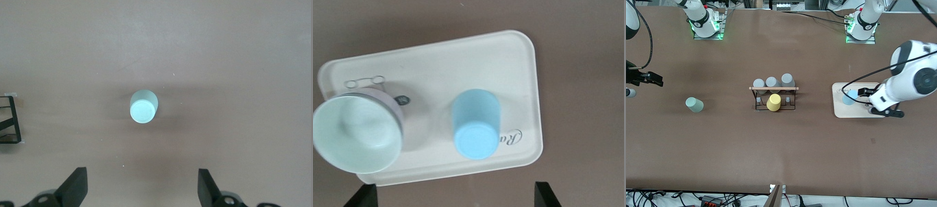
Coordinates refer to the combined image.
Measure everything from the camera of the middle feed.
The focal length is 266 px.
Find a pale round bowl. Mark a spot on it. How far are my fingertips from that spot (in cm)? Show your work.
Where the fingertips would meet: at (457, 187), depth ≈ 16.4 cm
Pale round bowl: at (357, 133), depth ≈ 39.7 cm
Ahead = object depth − fingertip depth = 39.7 − 16.4 = 23.3 cm
Right of the fingertips ≈ -16.5 cm
Down from the fingertips ≈ 0.8 cm
Total distance = √(ahead² + right² + down²) = √(23.3² + (-16.5)² + 0.8²) = 28.6 cm
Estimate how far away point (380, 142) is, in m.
0.40
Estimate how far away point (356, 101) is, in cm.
37.5
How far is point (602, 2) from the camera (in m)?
0.35
